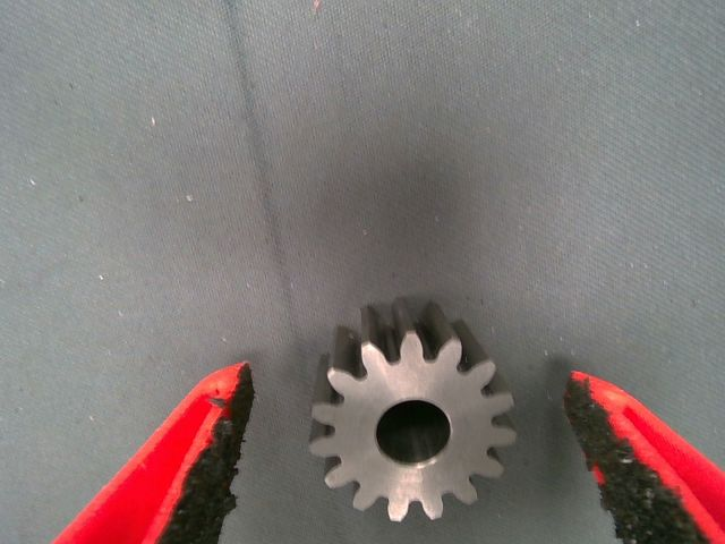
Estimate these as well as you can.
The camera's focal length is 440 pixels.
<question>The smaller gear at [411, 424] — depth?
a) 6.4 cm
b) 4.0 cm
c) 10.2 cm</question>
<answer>c</answer>
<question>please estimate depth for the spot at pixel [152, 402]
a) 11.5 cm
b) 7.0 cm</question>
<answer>a</answer>
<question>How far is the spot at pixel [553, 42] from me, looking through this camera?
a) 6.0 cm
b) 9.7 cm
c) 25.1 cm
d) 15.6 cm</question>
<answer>b</answer>
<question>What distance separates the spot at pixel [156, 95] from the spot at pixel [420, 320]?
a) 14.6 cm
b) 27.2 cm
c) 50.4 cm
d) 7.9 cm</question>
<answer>d</answer>
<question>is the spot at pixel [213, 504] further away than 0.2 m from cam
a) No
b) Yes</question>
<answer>a</answer>
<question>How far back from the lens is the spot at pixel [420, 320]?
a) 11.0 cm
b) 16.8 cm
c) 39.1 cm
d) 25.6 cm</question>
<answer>a</answer>
